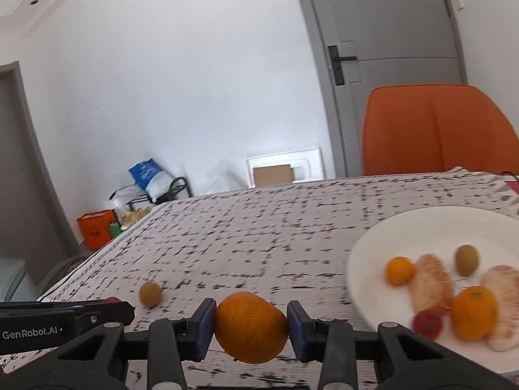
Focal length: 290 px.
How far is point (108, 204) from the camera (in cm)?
210.0
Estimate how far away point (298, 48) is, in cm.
138.8
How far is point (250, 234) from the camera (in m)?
0.383
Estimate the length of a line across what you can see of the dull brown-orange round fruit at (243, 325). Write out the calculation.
Actual size ~ 3.4 cm
Endpoints: (217, 307), (281, 350)
Size in the image = sqrt((281 - 217)**2 + (350 - 307)**2) = 77 px
